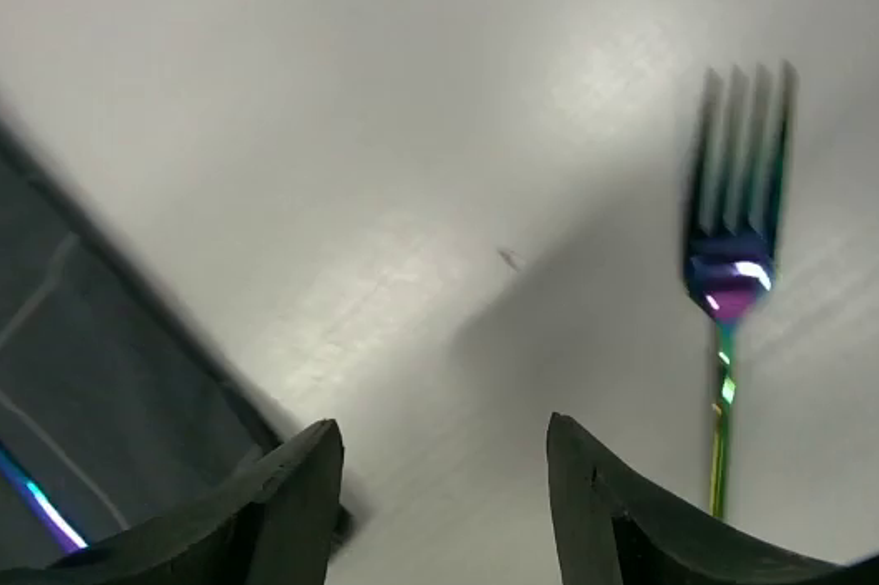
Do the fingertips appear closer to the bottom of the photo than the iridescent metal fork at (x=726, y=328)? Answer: yep
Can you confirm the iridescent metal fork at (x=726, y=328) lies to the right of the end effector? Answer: yep
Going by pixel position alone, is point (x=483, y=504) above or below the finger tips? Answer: below
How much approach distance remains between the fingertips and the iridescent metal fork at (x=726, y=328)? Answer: 3.3 cm
